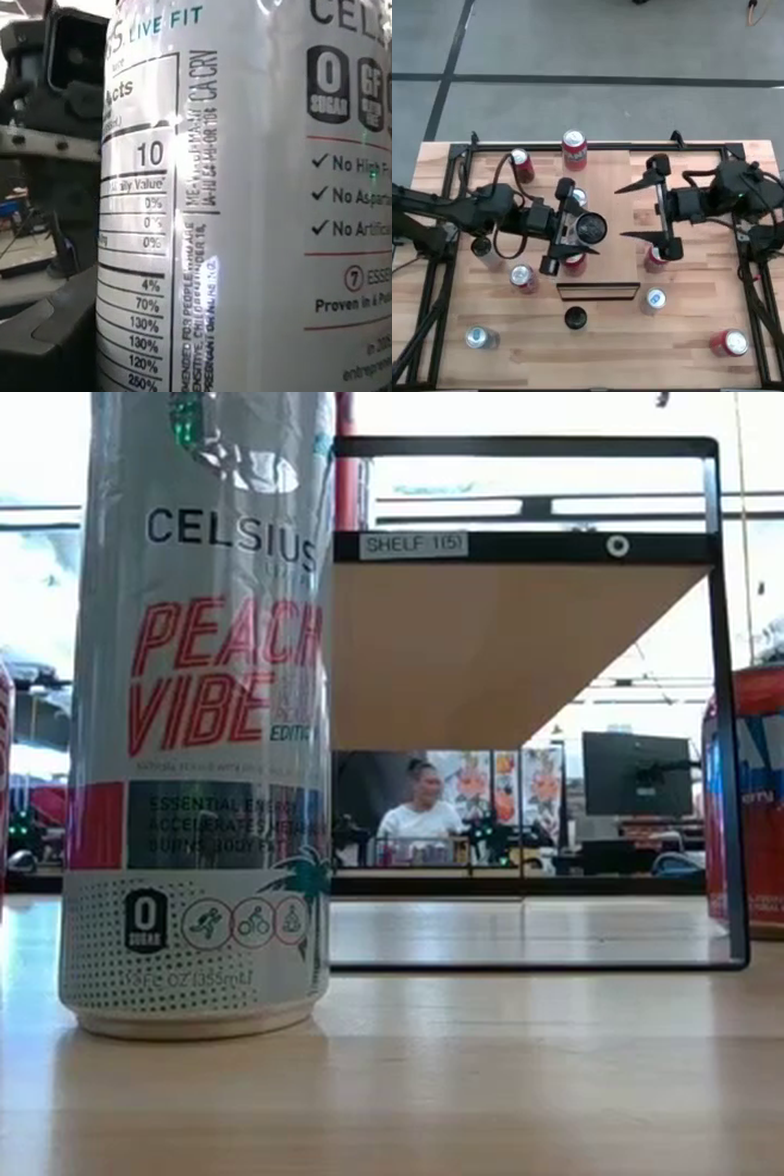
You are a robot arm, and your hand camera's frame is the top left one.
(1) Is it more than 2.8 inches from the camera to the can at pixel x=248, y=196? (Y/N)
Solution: N
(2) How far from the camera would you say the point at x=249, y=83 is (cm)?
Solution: 5.6
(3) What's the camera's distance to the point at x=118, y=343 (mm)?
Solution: 62
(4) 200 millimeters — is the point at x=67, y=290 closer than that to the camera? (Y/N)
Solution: Y
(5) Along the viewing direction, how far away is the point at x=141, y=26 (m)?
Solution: 0.064
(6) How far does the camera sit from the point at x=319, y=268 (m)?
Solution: 0.056
